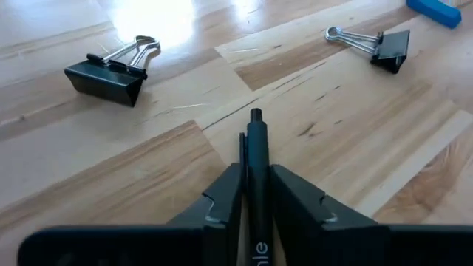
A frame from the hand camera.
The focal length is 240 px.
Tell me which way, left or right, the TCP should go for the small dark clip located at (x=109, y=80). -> Left
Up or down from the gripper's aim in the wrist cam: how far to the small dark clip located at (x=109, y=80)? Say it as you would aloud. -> Up four centimetres
